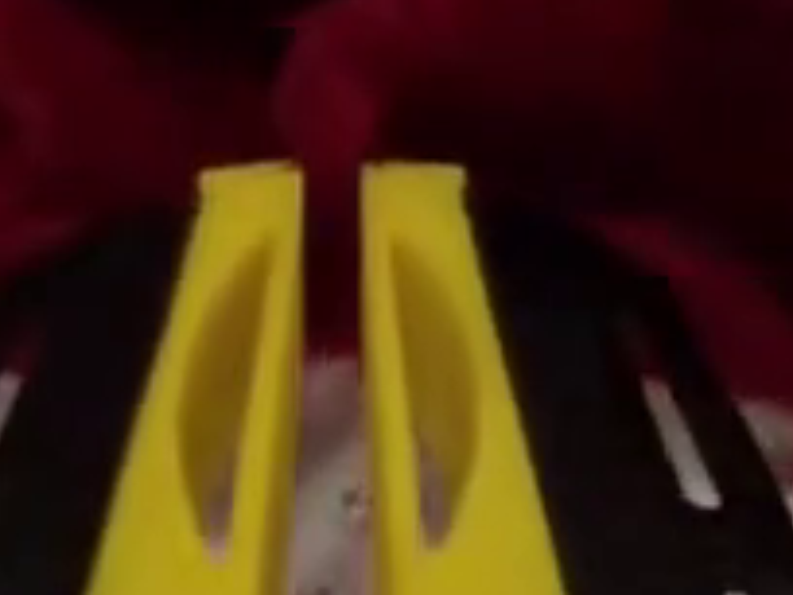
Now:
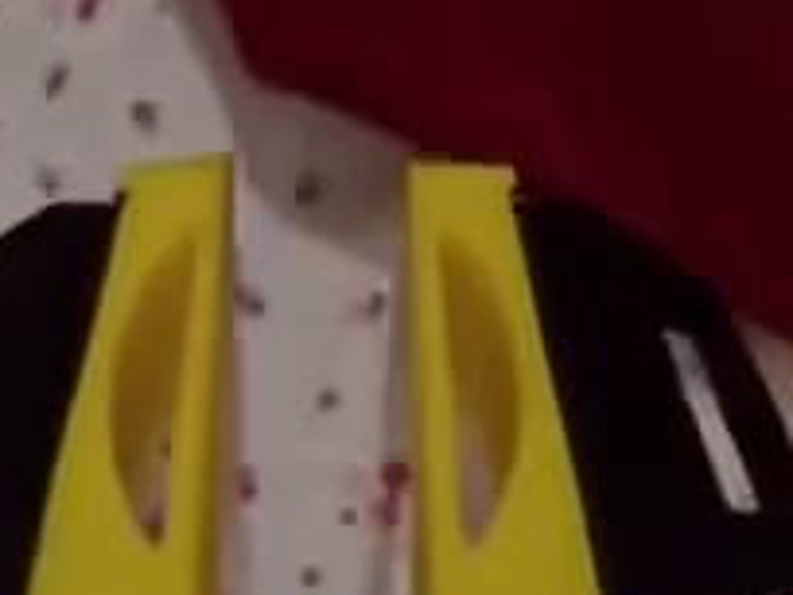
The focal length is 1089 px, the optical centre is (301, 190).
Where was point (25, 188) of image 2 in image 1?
hidden
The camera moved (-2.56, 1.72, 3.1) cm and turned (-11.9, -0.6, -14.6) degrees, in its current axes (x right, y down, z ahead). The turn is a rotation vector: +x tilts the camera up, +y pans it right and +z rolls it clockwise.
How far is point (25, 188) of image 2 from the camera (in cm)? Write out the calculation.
Match in image 1: hidden, so can't triangulate
Depth ≈ 24.8 cm
